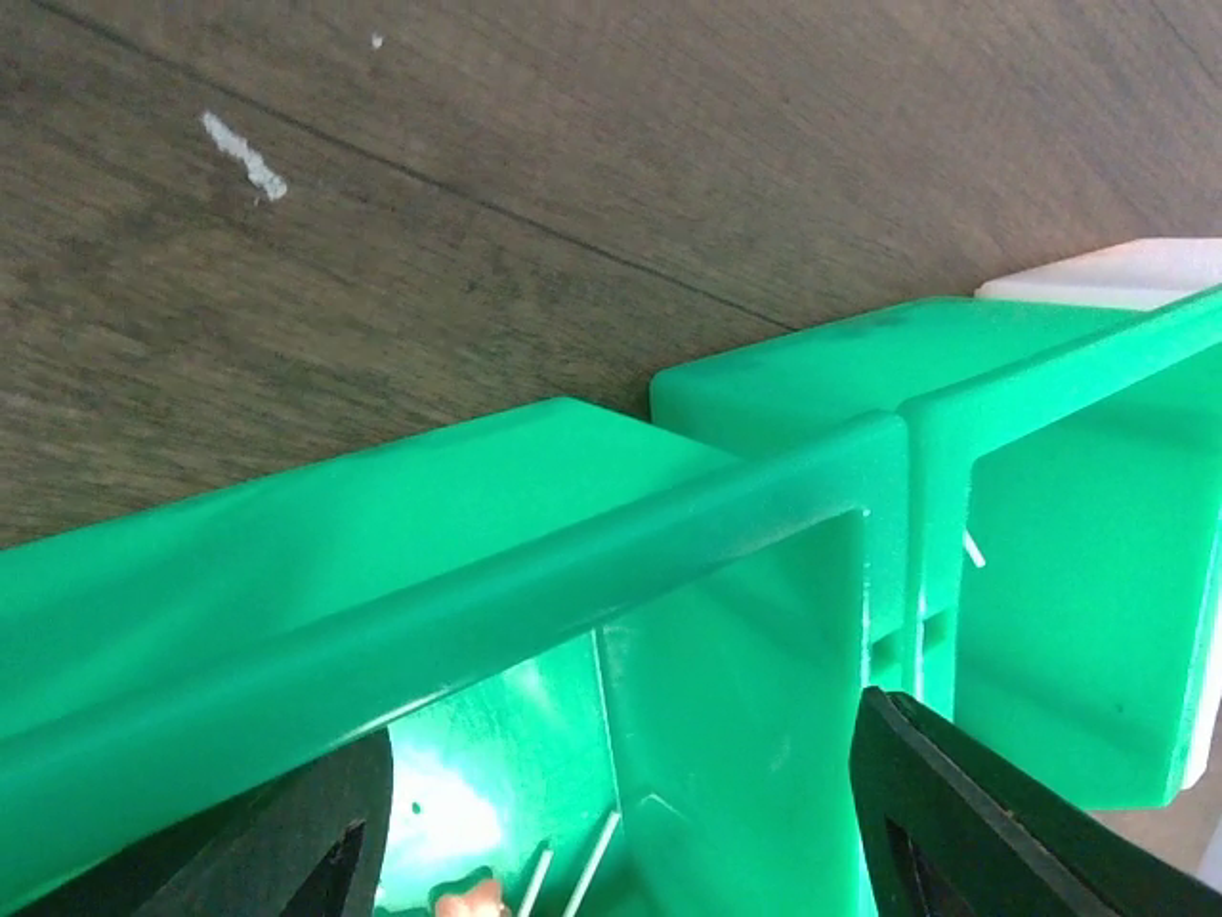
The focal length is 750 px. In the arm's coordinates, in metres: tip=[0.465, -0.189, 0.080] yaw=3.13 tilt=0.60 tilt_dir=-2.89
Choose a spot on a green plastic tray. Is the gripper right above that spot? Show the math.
Green plastic tray: at (592, 612)
Where the gripper would land: (432, 559)
Error right in the picture ≈ -0.009 m (as if seen from straight overhead; perspective puts the point's pixel right of the landing spot)
Error up in the picture ≈ 0.024 m (as if seen from straight overhead; perspective puts the point's pixel below the landing spot)
Picture right, in the arm's axes = (cos(yaw), sin(yaw)) = (cos(3.13), sin(3.13)) = (-1.000, 0.012)
Picture up, in the arm's axes = (-sin(yaw), cos(yaw)) = (-0.012, -1.000)
Move = error right × picture right + error up × picture up = -0.009 × (-1.000, 0.012) + 0.024 × (-0.012, -1.000) = (0.009, -0.024) m
Target = tip + move = (0.465, -0.189) + (0.009, -0.024) = (0.474, -0.213) m
Length of the move = √(0.009² + (-0.024)²) = 0.026 m
Lined up (within 0.02 m)? 0.026 ≥ 0.02, so no
